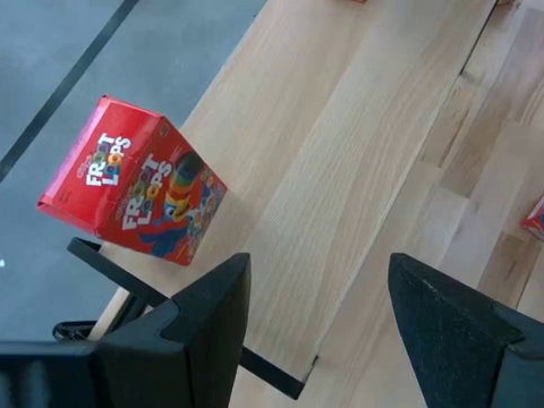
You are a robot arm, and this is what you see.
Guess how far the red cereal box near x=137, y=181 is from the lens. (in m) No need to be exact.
0.20 meters

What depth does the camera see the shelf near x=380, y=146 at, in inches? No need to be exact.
12 inches

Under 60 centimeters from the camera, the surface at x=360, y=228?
yes

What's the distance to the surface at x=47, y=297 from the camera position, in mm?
1418 millimeters

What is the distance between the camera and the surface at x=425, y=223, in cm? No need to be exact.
42 centimeters

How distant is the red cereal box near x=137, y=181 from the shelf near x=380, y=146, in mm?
191 millimeters

